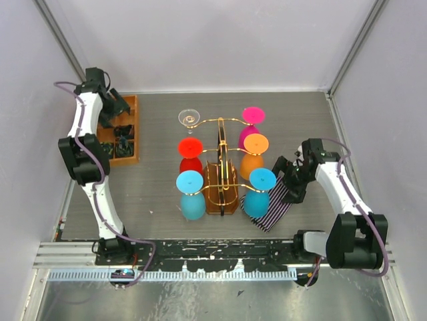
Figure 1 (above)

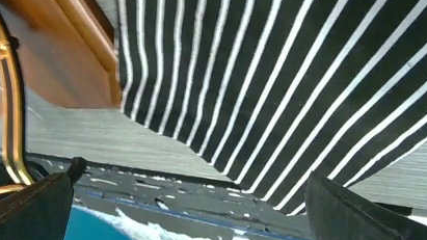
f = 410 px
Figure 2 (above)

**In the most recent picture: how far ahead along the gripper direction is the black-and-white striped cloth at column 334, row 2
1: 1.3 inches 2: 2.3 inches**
1

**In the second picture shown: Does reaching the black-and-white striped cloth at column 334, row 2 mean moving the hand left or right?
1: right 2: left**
1

